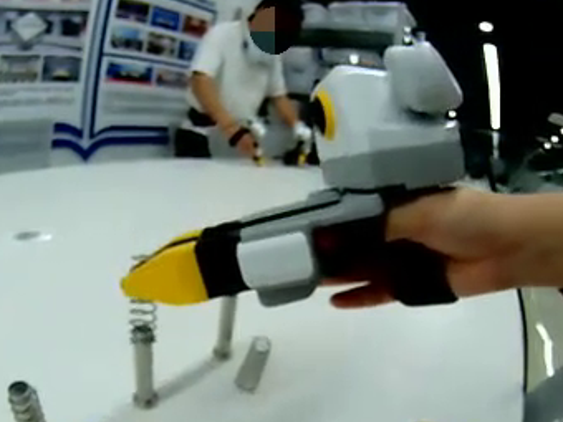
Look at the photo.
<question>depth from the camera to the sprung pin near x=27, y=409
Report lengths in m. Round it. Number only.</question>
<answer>0.11</answer>
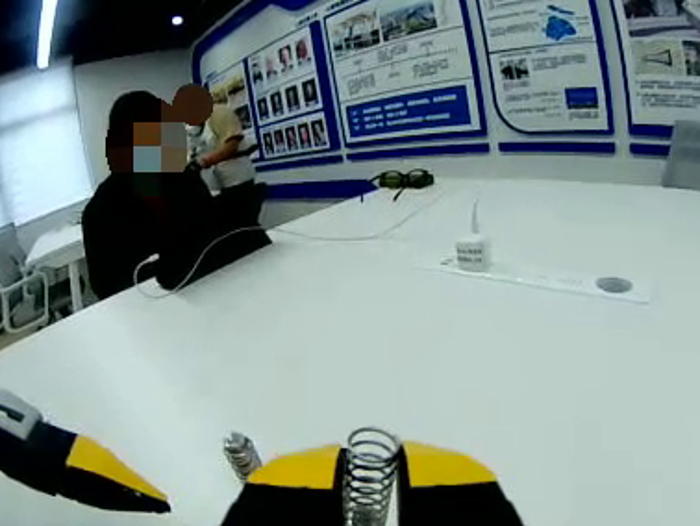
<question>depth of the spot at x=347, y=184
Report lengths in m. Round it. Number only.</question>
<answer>3.11</answer>
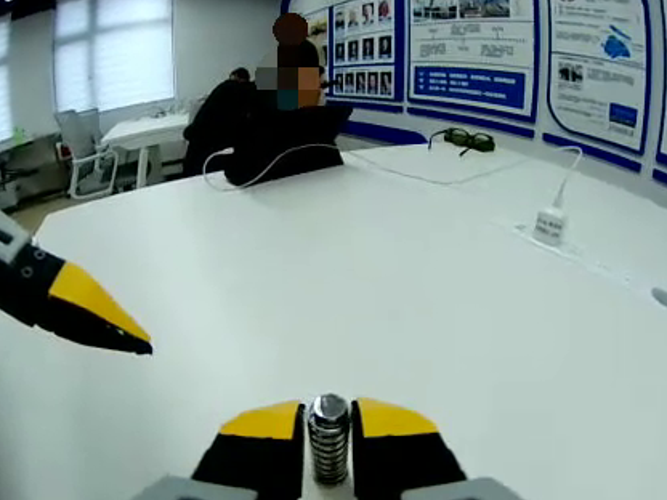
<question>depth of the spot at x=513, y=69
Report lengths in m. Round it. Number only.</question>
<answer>1.75</answer>
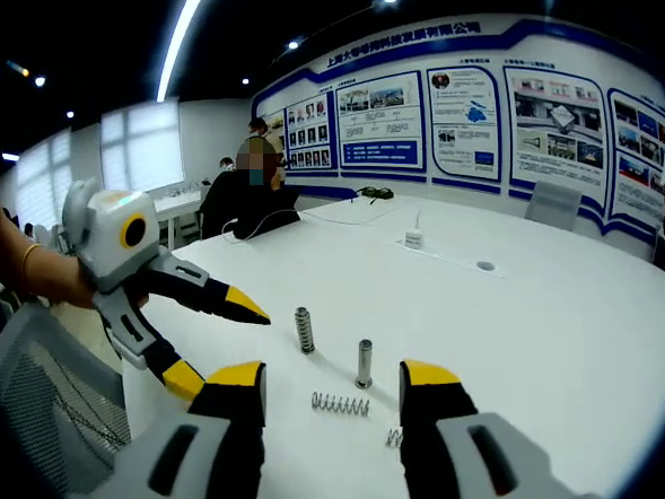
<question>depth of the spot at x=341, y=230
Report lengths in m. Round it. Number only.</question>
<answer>0.66</answer>
